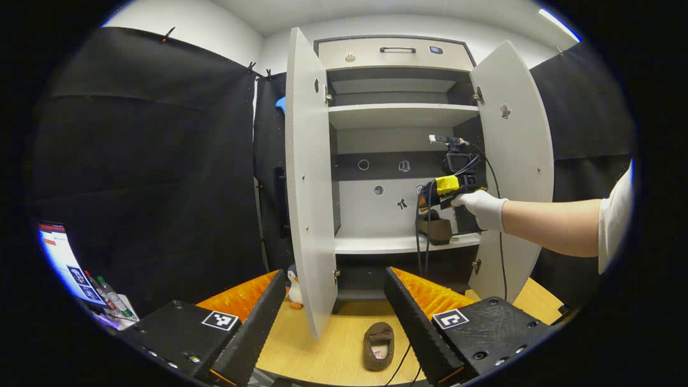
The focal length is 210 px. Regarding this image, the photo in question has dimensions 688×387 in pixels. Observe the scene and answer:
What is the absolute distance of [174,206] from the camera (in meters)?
0.61

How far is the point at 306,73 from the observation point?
338 millimetres

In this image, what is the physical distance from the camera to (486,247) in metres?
0.48

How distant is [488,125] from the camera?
453mm

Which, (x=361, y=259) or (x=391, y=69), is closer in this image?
(x=391, y=69)

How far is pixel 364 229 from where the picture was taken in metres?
0.77

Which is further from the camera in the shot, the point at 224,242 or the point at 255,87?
the point at 255,87

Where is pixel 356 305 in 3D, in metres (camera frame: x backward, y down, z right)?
(-0.669, 0.489, 0.053)

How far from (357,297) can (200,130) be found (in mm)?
1003

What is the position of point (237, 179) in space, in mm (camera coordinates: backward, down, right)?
(-983, -80, -573)

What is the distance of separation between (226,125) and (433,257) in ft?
4.05

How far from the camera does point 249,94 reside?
100.4 cm

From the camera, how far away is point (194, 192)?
0.71 meters

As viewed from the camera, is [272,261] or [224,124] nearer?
[224,124]

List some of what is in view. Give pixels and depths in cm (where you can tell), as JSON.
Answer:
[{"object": "shoe cabinet", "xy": [399, 142], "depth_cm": 76.9}, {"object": "wooden tabletop", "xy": [323, 345]}]

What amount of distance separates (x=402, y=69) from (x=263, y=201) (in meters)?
1.09

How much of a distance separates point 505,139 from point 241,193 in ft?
3.88

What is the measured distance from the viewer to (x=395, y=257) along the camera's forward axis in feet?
2.60
